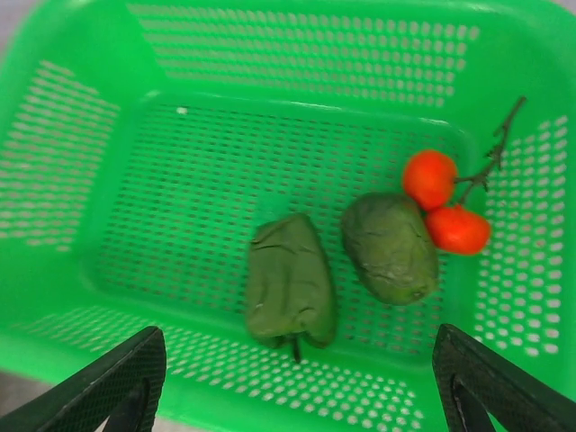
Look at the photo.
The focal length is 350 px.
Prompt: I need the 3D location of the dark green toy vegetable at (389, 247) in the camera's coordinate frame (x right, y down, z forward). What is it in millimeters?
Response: (58, 18, 210)

